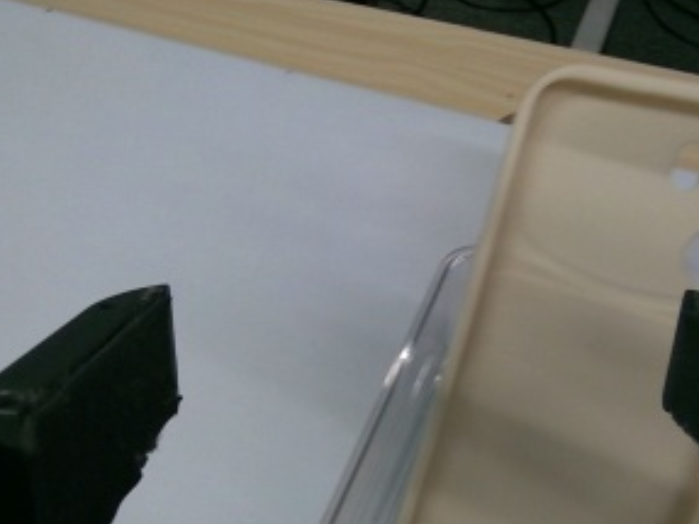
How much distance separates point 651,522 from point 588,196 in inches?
3.78

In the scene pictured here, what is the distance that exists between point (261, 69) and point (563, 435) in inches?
10.59

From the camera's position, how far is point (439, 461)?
0.551 ft

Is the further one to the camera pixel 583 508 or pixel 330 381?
pixel 330 381

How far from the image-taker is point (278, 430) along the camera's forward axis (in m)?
0.216

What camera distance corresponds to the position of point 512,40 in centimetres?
33.3

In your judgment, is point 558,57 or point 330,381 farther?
point 558,57

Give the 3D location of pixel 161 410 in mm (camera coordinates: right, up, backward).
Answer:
(-28, -22, -80)

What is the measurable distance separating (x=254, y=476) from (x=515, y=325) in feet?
0.395

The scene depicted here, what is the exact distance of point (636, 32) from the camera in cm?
90.2

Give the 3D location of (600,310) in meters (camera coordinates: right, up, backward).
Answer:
(0.072, -0.014, -0.148)

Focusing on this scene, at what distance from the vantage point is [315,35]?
348mm

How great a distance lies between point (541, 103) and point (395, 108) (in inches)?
6.38

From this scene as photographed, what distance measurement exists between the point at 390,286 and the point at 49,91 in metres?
0.265

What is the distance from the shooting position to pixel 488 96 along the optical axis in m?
0.301

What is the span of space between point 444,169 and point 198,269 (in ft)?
0.436

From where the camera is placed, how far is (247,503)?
0.204m

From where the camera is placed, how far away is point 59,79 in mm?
351

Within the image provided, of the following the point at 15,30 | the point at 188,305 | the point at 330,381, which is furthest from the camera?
the point at 15,30

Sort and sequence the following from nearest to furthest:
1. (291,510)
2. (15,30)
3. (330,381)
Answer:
1. (291,510)
2. (330,381)
3. (15,30)

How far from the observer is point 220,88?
0.324 meters

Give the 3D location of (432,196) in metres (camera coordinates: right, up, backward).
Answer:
(0.042, 0.033, -0.264)

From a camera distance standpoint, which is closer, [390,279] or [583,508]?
[583,508]
